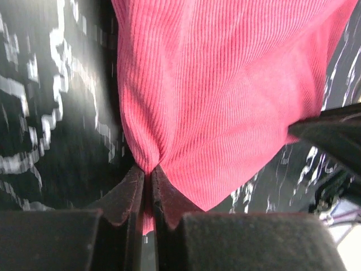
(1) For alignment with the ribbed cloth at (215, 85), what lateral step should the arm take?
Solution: right by 0.040 m
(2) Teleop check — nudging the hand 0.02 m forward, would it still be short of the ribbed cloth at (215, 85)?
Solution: yep
